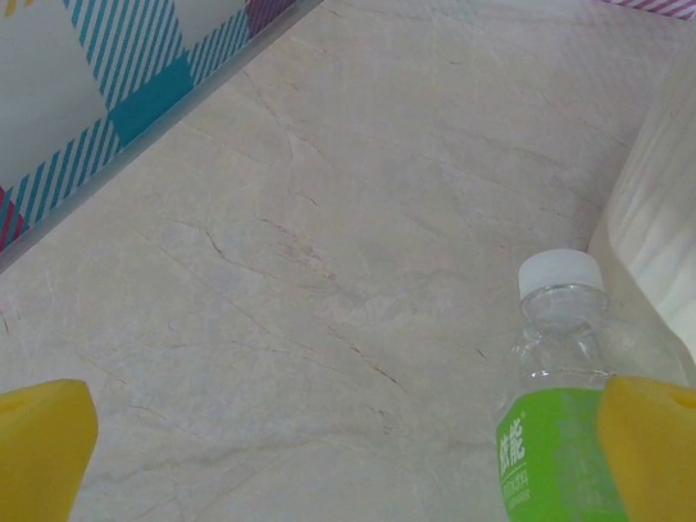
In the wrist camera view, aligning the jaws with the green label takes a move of 6.0 cm to the right and 5.5 cm down.
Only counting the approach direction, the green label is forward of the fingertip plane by 2.6 cm.
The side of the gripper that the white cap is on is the right.
